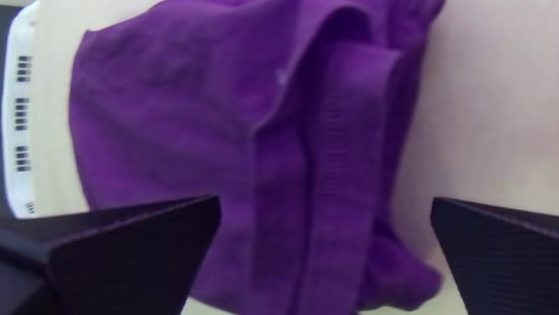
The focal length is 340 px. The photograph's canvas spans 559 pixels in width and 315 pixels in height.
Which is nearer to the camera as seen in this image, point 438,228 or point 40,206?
point 438,228

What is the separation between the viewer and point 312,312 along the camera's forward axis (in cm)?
12.5

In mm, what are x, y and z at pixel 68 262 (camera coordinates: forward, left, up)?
(49, 37, -19)

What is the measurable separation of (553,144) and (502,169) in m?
0.026

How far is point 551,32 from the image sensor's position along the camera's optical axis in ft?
0.342

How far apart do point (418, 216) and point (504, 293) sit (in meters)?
0.092

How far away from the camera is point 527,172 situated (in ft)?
0.395

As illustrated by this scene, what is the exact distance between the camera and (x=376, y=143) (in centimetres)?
9.7

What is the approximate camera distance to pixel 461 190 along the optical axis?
13.9 centimetres

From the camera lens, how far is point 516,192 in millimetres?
124

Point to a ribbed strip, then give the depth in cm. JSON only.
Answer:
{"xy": [348, 129], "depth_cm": 9.9}

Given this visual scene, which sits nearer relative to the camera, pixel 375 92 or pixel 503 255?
pixel 503 255

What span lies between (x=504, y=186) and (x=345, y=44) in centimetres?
9.8

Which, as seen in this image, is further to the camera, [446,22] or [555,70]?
[446,22]

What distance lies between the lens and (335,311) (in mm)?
120

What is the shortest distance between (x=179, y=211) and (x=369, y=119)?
0.188 ft

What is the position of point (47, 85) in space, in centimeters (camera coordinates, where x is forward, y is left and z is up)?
(45.7, 38.5, 10.2)

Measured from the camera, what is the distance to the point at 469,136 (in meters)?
0.134
